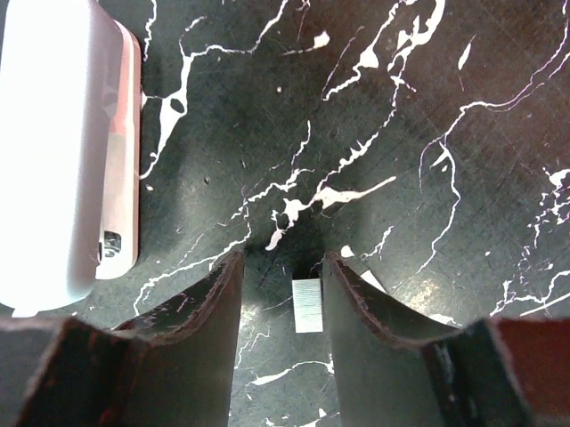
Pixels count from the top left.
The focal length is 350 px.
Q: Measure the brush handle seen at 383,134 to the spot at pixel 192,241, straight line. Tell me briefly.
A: I don't see the brush handle anywhere in the frame.
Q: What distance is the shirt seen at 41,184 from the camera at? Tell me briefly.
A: I can't see the shirt here.
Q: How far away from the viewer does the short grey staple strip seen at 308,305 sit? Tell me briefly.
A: Maybe 16 cm.
